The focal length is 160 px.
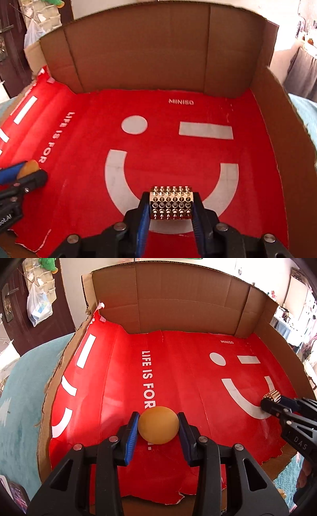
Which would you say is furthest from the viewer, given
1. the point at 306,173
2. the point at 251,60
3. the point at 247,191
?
the point at 251,60

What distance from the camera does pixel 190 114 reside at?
0.686 ft

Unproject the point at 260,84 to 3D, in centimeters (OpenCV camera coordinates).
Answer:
(12.5, -6.1, 16.7)

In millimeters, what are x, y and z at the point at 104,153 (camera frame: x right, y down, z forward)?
(-61, 26, 171)

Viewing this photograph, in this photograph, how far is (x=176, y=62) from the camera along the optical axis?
0.208 m

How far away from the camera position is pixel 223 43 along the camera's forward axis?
0.171 metres

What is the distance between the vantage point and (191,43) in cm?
18.4

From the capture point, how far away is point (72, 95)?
27.1 centimetres

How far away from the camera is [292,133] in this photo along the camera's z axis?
0.095 metres

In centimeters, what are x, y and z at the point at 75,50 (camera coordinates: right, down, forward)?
(-13.5, -13.3, 21.4)

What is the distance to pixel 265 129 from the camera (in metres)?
0.147

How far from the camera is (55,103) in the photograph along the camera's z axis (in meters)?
0.240

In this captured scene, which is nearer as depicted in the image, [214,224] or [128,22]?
[214,224]

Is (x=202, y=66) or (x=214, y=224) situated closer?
(x=214, y=224)

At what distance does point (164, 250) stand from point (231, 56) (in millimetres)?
229

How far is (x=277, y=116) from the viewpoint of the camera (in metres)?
0.123

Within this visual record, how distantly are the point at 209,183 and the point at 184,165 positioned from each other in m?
0.031

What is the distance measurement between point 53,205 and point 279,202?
0.216 metres

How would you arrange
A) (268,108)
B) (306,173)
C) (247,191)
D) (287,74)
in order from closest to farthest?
(306,173) → (247,191) → (268,108) → (287,74)

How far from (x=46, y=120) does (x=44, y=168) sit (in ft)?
0.303

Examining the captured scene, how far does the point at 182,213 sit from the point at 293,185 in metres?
0.088

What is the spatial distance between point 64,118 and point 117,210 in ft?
0.596

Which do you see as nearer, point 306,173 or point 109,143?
point 306,173
